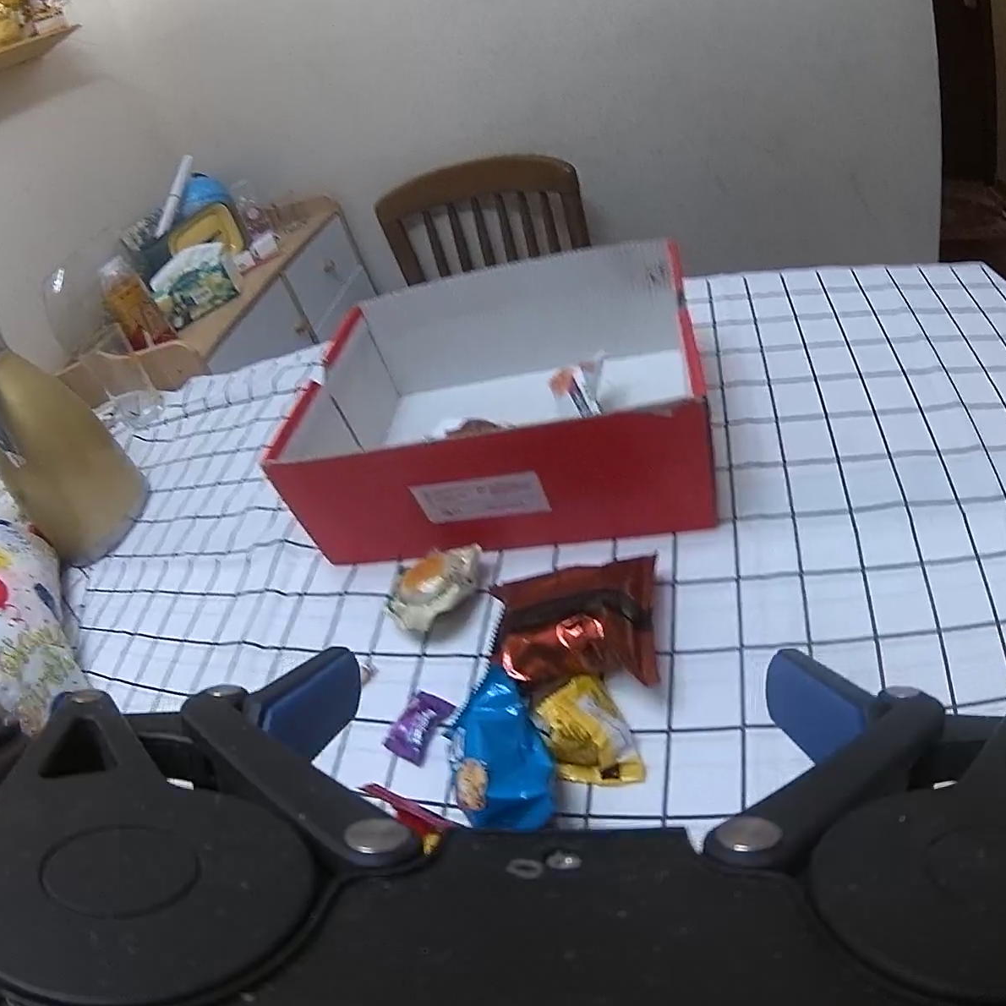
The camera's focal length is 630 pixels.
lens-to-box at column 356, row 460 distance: 35.2cm.
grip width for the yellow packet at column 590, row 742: 3.8cm.
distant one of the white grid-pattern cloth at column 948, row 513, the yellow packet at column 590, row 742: The white grid-pattern cloth.
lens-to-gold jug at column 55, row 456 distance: 47.2cm.
